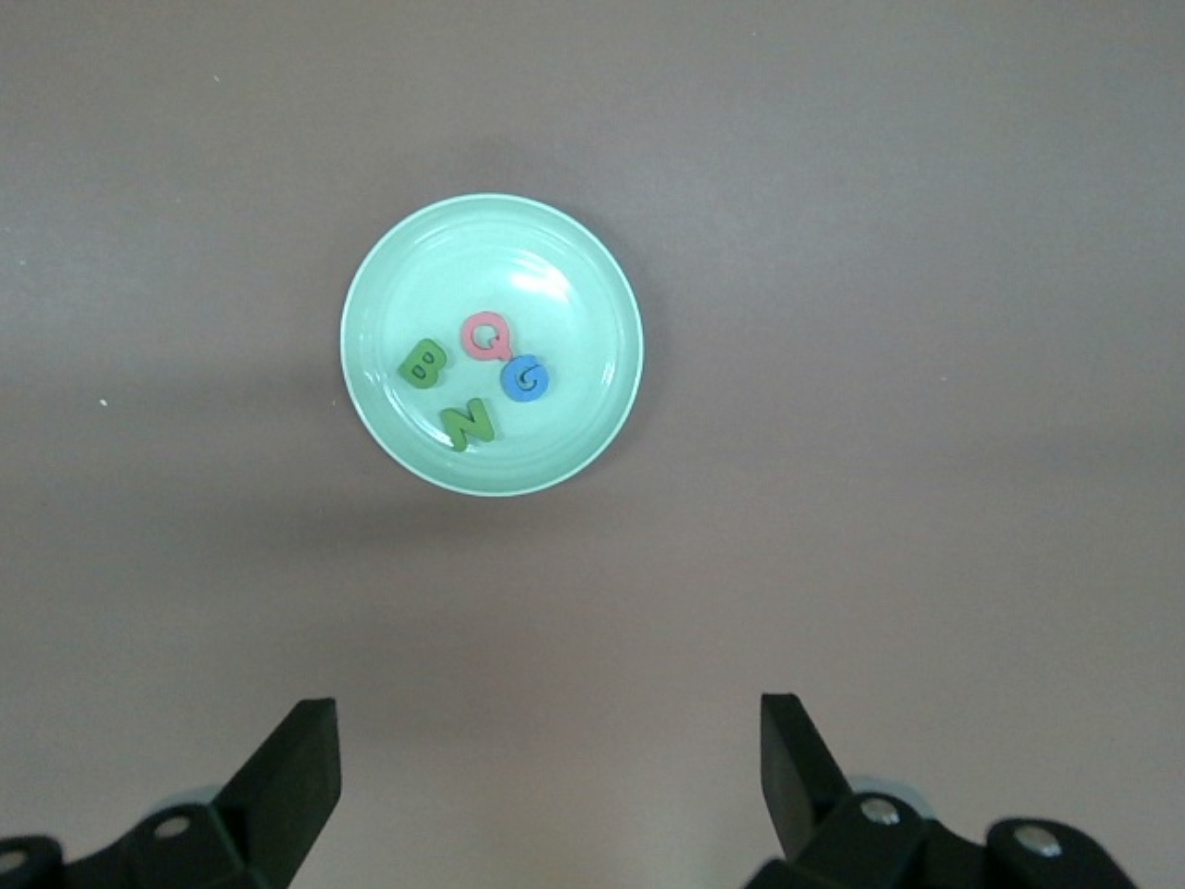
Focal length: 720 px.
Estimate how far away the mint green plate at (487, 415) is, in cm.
47.8
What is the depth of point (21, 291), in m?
0.476
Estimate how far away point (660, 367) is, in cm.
50.2
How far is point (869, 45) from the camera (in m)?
0.459
